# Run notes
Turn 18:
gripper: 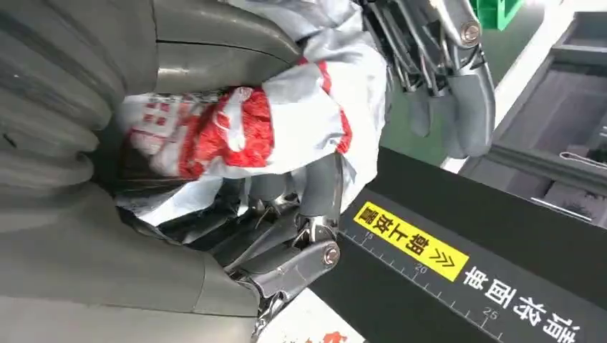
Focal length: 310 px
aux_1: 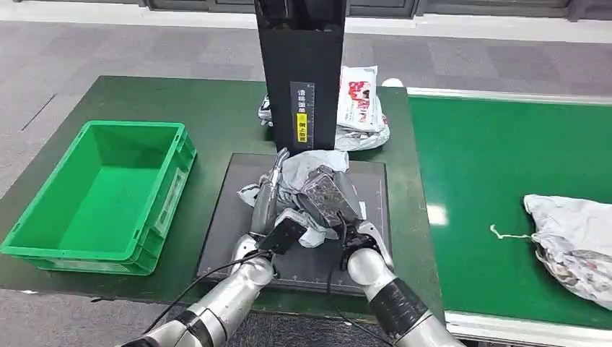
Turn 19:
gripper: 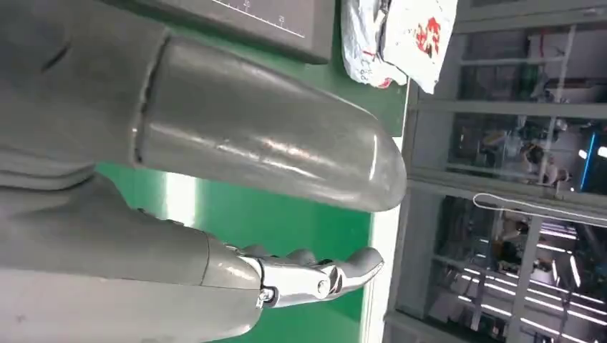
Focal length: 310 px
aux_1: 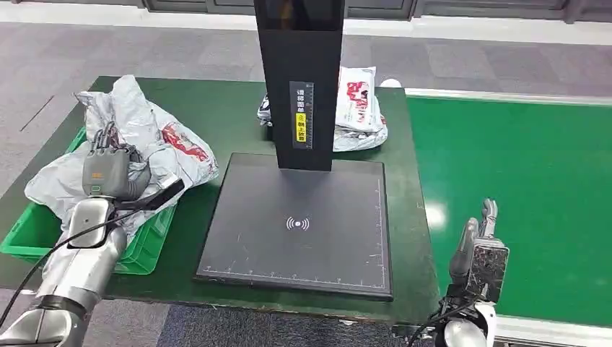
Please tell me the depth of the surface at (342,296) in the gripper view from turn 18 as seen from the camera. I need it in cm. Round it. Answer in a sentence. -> The surface at (342,296) in the gripper view from turn 18 lies at roughly 28 centimeters from the camera.
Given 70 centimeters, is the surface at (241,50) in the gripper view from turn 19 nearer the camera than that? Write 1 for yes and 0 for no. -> 1
